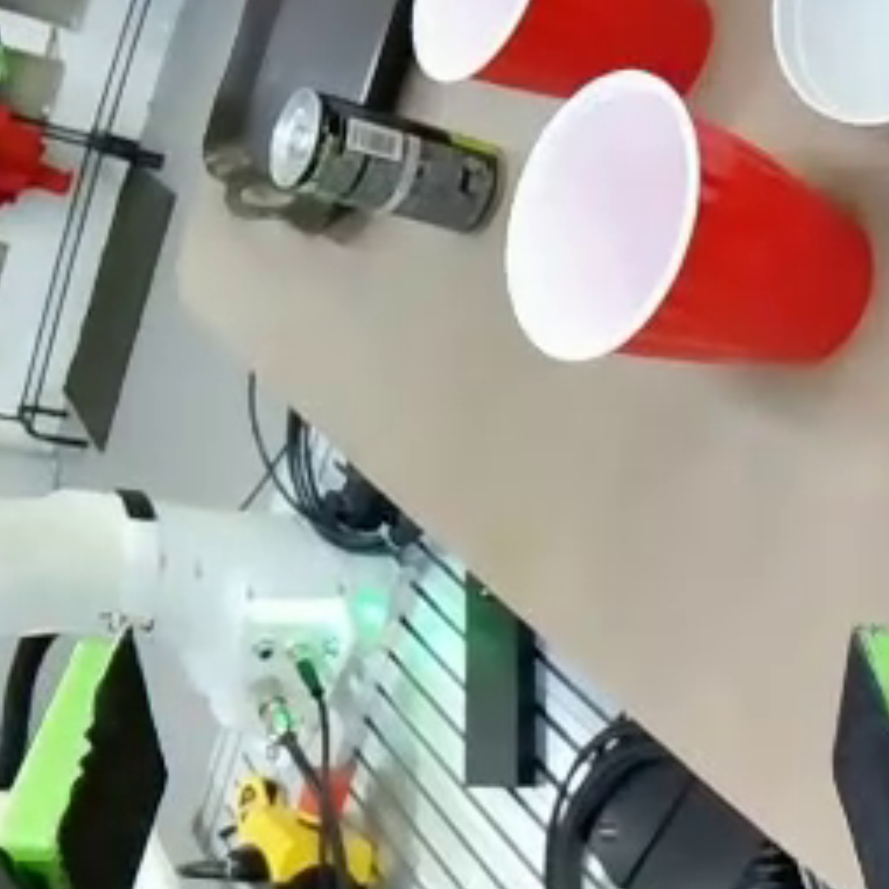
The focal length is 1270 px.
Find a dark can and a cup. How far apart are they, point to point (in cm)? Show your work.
Dark can: pixel (341, 152), depth ≈ 63.7 cm
Cup: pixel (666, 239), depth ≈ 41.0 cm
Difference across the image ≈ 14.0 cm
Depth difference = 63.7 - 41.0 = 22.7 cm
Distance = sqrt(difference across the image^2 + depth difference^2) = sqrt(14.0^2 + 22.7^2) = 26.7 cm
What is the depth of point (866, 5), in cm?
45.7
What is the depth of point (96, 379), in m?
4.40
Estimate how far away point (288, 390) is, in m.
0.85
